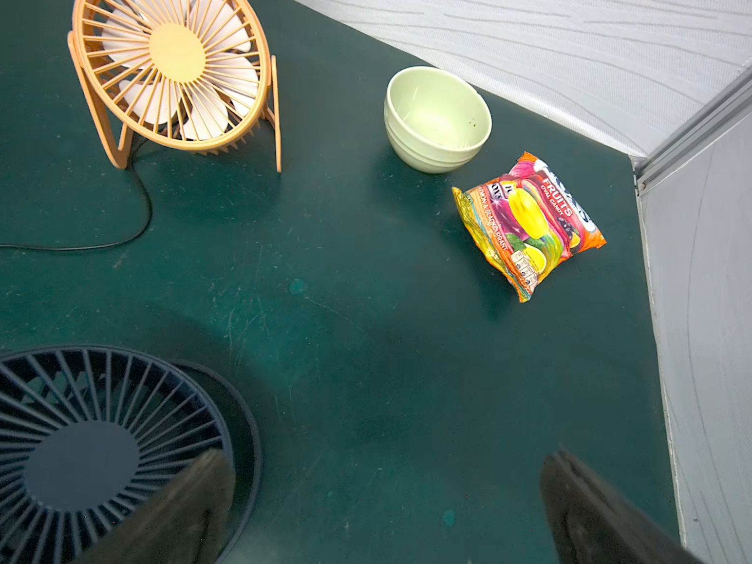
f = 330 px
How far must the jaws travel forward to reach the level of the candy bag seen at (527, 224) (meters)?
0.266 meters
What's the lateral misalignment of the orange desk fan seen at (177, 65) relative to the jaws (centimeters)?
16.5 centimeters left
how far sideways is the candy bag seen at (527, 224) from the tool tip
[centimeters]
14.8 centimeters right
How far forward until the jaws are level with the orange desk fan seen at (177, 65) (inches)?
9.5 inches
